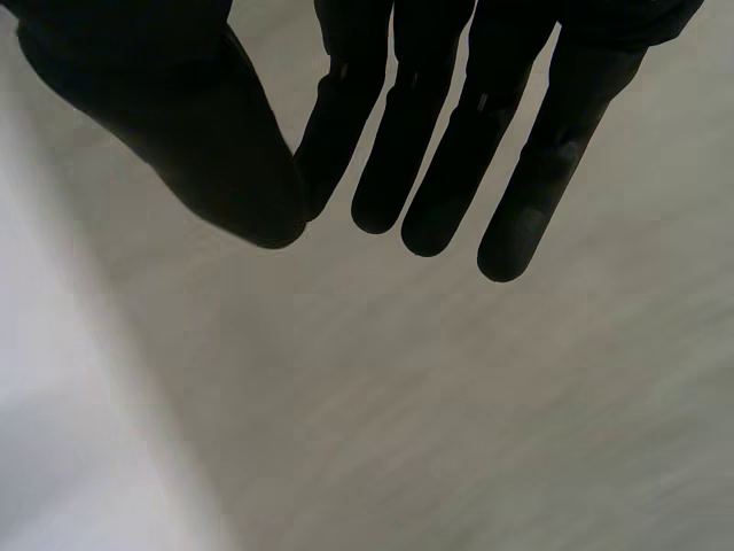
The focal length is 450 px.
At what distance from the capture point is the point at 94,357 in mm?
538

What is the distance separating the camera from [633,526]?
548 mm

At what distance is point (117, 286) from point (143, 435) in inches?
7.40

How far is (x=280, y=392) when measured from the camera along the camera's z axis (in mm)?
559

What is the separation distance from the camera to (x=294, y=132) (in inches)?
22.11

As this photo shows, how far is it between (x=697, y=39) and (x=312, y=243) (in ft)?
1.775

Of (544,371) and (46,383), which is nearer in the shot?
(46,383)

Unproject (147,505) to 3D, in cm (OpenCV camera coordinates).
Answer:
(-24.1, 26.1, 49.9)

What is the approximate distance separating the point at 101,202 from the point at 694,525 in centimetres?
83.5

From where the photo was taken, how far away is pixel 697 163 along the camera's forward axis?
1.817 feet

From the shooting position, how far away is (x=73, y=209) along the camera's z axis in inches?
22.34

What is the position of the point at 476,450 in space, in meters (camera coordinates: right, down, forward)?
(0.140, 0.220, 0.553)

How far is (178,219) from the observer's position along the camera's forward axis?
1.852 feet

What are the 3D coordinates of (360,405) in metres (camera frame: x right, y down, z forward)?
(-0.003, 0.165, 0.557)

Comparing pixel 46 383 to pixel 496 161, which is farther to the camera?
pixel 496 161

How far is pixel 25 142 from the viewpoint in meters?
0.570

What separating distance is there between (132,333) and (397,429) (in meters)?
0.352

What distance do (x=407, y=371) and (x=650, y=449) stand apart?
1.029 ft

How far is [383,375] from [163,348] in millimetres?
277

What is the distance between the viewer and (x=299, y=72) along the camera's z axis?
56.3 cm

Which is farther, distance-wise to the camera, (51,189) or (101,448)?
(51,189)
